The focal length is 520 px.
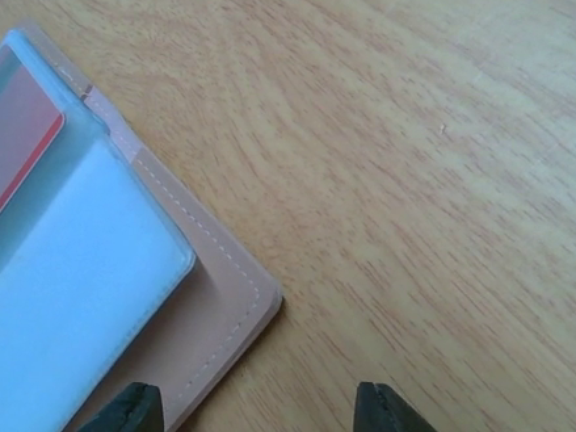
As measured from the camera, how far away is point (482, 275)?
0.10 metres

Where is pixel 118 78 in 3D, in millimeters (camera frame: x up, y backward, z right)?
(43, -159, -53)

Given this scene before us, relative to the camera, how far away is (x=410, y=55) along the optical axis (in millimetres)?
116

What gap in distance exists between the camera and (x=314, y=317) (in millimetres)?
110

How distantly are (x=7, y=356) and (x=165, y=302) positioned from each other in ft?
0.17

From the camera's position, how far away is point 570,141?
0.10m

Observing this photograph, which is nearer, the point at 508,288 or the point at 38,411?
the point at 508,288

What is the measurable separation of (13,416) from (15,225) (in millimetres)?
53

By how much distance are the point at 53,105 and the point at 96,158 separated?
0.03 meters

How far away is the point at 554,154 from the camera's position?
0.320 ft

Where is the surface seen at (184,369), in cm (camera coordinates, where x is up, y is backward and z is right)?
(-3.6, -11.9, -2.4)

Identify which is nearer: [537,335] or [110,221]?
[537,335]

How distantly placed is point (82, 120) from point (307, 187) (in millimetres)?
72

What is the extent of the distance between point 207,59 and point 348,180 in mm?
58

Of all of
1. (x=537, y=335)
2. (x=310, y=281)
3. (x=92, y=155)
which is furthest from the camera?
(x=92, y=155)

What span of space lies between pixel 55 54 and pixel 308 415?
149 mm

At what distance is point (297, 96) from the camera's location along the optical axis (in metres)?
0.13

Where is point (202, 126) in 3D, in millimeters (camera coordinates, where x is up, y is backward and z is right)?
(24, -138, -23)

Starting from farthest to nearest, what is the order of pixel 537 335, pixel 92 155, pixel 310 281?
1. pixel 92 155
2. pixel 310 281
3. pixel 537 335

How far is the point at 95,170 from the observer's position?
0.14 meters

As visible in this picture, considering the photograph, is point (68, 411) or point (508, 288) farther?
point (68, 411)

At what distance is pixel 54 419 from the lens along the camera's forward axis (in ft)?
0.41

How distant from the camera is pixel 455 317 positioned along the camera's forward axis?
97mm
